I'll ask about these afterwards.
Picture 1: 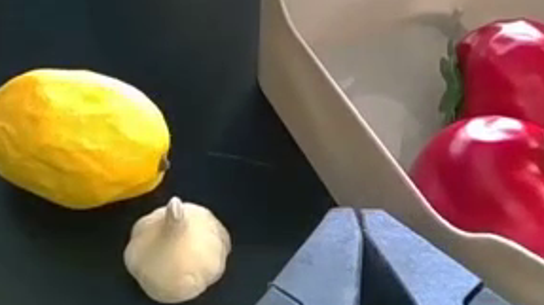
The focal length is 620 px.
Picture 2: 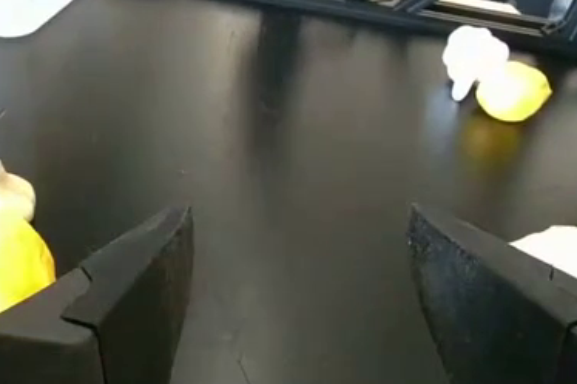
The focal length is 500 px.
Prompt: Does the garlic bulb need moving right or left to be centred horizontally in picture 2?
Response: left

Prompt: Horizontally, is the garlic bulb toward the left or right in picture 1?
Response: left

